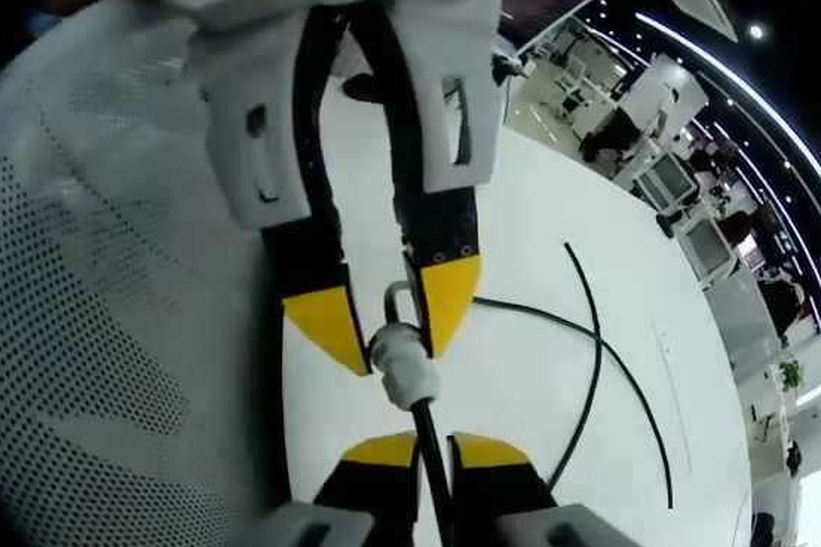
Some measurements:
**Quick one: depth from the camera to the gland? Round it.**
10 cm from the camera.

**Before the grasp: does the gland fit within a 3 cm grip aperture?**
Yes

